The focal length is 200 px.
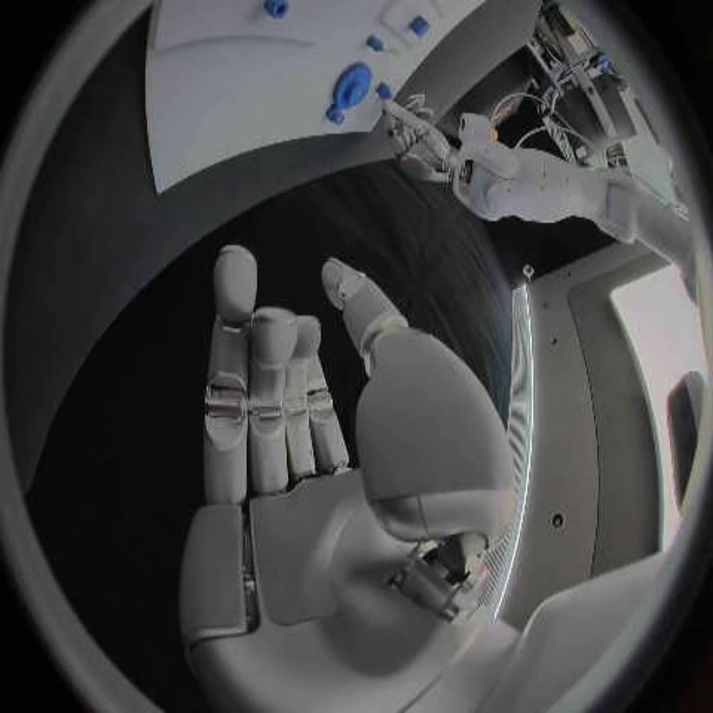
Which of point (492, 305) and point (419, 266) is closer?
point (419, 266)

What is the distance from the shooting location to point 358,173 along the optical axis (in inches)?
37.72

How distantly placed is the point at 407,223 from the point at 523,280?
8.171 ft

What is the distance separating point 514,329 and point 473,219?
3.712ft

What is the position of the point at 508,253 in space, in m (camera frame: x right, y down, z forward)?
(2.298, -1.191, 2.225)

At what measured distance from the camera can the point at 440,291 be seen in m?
1.12

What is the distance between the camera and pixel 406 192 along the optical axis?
118.1 cm

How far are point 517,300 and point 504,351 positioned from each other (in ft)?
3.61

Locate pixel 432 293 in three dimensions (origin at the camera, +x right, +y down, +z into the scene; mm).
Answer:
(475, -287, 1073)

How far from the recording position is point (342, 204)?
848 mm

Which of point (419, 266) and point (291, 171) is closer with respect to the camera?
point (291, 171)

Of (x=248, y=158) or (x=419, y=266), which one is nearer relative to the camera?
(x=248, y=158)

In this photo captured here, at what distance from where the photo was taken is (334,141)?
279mm

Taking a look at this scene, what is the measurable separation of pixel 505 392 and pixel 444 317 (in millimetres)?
937

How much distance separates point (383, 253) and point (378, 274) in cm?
12.4

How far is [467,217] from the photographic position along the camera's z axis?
1782 millimetres

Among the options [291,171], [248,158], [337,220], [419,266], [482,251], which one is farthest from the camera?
[482,251]

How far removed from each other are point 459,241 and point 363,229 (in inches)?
43.85

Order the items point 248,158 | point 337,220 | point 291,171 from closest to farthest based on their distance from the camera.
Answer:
point 248,158 → point 291,171 → point 337,220

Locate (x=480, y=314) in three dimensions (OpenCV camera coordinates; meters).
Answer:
(1.037, -0.265, 1.386)

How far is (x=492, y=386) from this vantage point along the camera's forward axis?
1.27 metres

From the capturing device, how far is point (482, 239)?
189.6 cm

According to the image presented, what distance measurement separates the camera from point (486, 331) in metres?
1.39
